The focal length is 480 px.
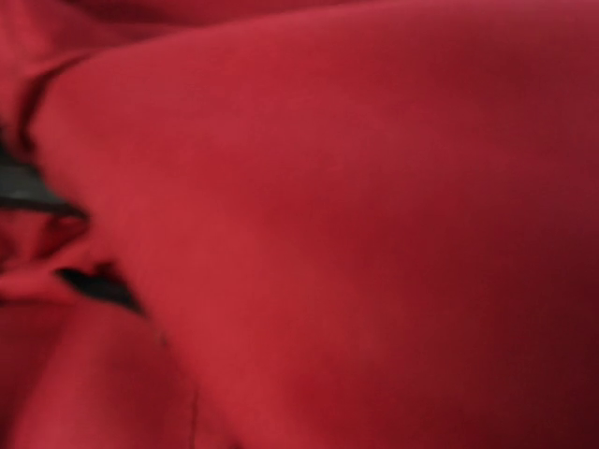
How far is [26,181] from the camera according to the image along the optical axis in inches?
4.85

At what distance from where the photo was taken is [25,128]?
0.103 m

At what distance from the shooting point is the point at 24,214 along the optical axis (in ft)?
0.451

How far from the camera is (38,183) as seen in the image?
0.124m

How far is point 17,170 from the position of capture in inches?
4.86

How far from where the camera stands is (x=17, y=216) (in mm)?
139

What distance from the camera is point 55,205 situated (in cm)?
12.7

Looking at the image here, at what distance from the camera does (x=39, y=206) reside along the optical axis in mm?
127
